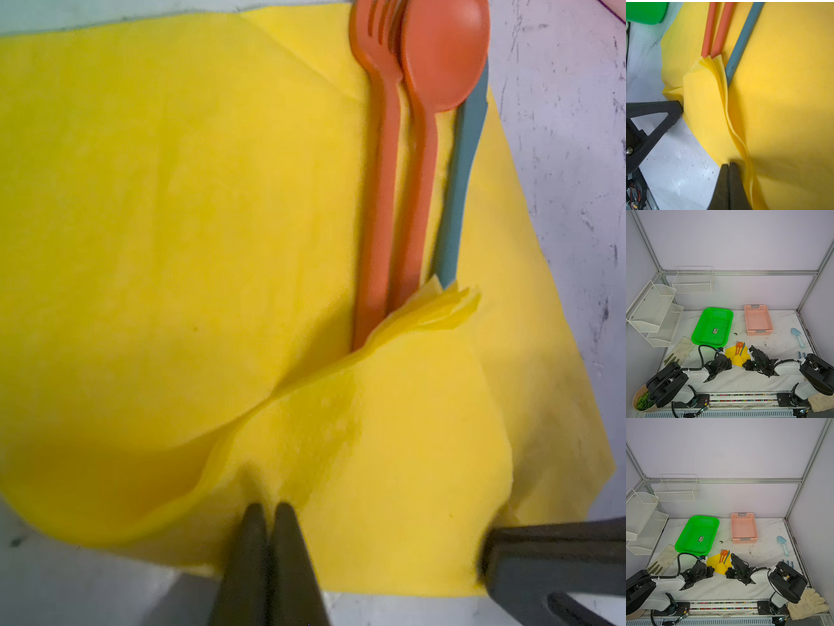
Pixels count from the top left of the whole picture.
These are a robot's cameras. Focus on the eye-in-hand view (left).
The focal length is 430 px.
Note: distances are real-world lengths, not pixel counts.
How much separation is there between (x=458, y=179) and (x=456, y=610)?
0.420ft

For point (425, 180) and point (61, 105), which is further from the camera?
point (425, 180)

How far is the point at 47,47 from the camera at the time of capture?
7.7 centimetres

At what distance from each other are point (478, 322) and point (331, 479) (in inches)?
3.20

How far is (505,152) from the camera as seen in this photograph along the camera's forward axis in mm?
182

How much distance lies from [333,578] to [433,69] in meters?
0.140

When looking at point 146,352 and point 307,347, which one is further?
point 307,347

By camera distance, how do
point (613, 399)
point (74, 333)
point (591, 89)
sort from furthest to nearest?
1. point (591, 89)
2. point (613, 399)
3. point (74, 333)

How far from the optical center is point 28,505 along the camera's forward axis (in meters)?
0.072

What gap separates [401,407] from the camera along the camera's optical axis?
0.118m

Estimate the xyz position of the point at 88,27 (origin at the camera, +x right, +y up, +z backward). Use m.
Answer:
(-0.046, 0.055, -0.082)

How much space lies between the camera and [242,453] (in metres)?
0.094

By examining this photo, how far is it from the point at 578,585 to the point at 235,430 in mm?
112

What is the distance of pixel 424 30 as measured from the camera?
136 mm

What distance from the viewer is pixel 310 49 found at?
11.8cm

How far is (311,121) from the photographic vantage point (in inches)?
4.52

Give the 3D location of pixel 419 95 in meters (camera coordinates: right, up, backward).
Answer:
(0.033, 0.065, -0.137)

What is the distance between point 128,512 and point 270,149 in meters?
0.080

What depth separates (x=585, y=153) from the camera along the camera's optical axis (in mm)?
239

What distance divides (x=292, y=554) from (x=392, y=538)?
4.8 centimetres

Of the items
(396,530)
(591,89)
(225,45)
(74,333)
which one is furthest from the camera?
(591,89)

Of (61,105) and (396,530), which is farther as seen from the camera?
(396,530)

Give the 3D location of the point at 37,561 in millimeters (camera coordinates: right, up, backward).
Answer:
(-49, -40, -74)
